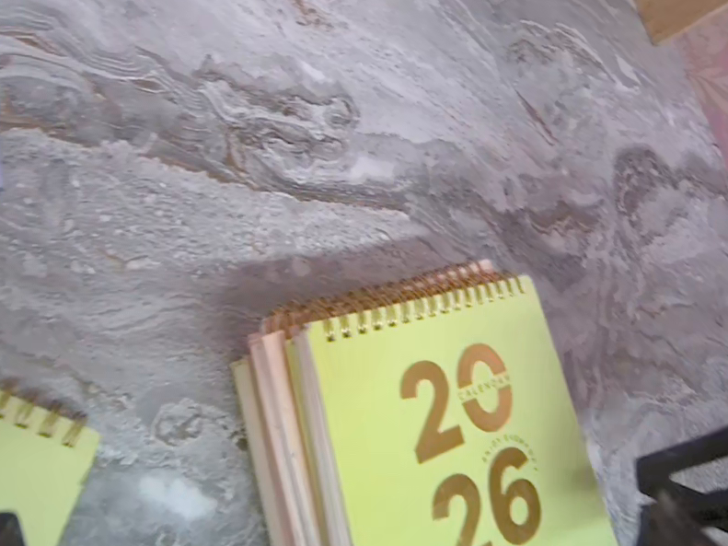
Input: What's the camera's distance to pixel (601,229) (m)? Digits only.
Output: 0.500
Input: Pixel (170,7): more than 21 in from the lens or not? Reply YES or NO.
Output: NO
